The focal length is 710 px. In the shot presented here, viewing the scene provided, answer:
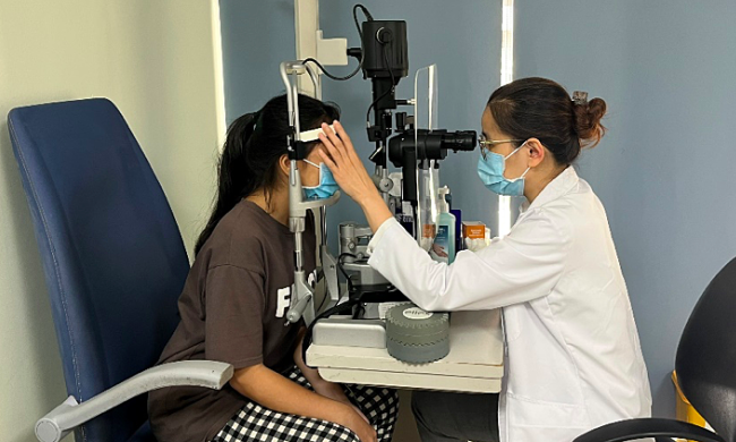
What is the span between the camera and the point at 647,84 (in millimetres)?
2100

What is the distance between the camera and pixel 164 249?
1570mm

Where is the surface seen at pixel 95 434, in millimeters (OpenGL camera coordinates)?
(-495, -388, -1291)

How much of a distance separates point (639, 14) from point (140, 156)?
146cm

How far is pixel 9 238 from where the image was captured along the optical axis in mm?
1356

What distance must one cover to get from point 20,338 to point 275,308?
0.50 m

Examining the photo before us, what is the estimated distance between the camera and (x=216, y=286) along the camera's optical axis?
1.31 meters

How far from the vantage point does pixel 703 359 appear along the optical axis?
1.33 metres

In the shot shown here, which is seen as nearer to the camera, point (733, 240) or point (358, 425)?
point (358, 425)

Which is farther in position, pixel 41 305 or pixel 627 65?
pixel 627 65

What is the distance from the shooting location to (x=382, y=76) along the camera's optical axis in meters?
1.59

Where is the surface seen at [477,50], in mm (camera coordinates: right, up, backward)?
(332, 518, -2159)

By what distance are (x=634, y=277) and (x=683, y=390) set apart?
851 mm

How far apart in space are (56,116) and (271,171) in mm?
422

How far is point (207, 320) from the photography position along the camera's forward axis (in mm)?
1313

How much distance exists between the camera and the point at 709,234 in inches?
85.8

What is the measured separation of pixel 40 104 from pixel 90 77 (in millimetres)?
286

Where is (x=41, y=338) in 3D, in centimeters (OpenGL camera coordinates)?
(-67, -24, -145)

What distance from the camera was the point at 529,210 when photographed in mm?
1434

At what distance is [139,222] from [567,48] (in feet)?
4.41
